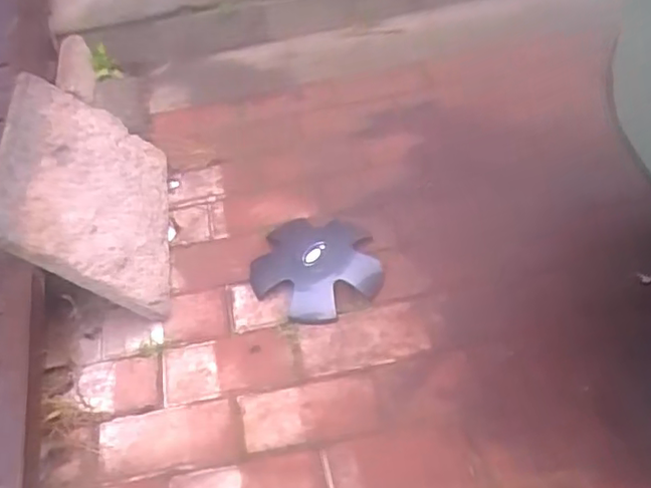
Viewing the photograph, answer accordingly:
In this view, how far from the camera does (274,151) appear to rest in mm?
1210

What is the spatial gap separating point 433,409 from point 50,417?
51.4 centimetres

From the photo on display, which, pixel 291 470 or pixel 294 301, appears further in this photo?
pixel 294 301

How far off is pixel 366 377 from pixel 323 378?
60mm

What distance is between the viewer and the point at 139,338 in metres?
0.942

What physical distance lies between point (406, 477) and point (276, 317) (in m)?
0.302

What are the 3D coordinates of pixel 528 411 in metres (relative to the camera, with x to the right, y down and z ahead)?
(0.266, 0.220, 0.876)

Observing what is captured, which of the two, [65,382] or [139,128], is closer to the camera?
[65,382]

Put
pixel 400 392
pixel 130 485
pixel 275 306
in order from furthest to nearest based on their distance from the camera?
1. pixel 275 306
2. pixel 400 392
3. pixel 130 485

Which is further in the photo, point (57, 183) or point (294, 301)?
point (294, 301)

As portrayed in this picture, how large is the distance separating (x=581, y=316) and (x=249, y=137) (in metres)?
0.661

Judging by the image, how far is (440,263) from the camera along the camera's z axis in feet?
3.465

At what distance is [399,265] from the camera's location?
1.058 meters

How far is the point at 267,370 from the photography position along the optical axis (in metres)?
0.922

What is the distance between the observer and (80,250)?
2.846ft

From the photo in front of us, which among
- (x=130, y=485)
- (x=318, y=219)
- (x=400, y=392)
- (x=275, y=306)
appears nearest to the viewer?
(x=130, y=485)

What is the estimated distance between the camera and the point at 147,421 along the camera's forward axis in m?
0.863

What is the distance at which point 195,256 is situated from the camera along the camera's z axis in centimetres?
106.5

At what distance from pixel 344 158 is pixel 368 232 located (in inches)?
7.57

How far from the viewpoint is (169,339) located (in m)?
0.951

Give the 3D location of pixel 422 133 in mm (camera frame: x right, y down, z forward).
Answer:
(199, -229, 1357)

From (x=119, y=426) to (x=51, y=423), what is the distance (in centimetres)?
8.9

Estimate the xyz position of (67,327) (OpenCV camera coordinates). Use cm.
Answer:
(-39.4, 12.8, 96.1)
